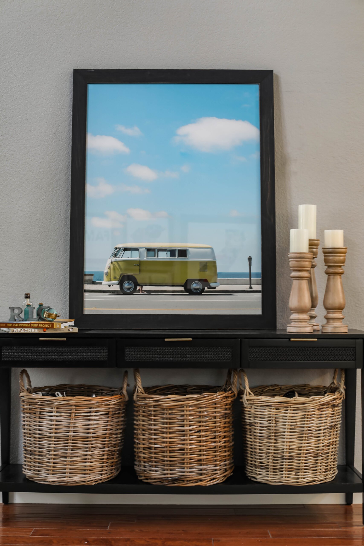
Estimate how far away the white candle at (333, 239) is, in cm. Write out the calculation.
Opposite edges: (324, 238), (343, 238)
True size ≈ 9.2 cm
Apparent size = 343 - 324 = 19 px
Focal length ≈ 410 px
Depth = focal length × true size / apparent size = 410 × 9.2 / 19 = 198.5 cm
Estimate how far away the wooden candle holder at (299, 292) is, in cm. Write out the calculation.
Opposite edges: (299, 252), (299, 332)
True size ≈ 36.7 cm
Apparent size = 332 - 252 = 80 px
Depth = focal length × true size / apparent size = 410 × 36.7 / 80 = 188.1 cm
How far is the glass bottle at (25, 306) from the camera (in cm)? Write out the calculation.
Opposite edges: (28, 293), (29, 320)
True size ≈ 13.2 cm
Apparent size = √((29 - 28)² + (320 - 293)²) = 27 px
Depth = focal length × true size / apparent size = 410 × 13.2 / 27 = 200.4 cm
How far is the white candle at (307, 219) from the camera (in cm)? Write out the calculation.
Opposite edges: (309, 204), (309, 239)
True size ≈ 16.7 cm
Apparent size = 239 - 204 = 35 px
Depth = focal length × true size / apparent size = 410 × 16.7 / 35 = 195.6 cm
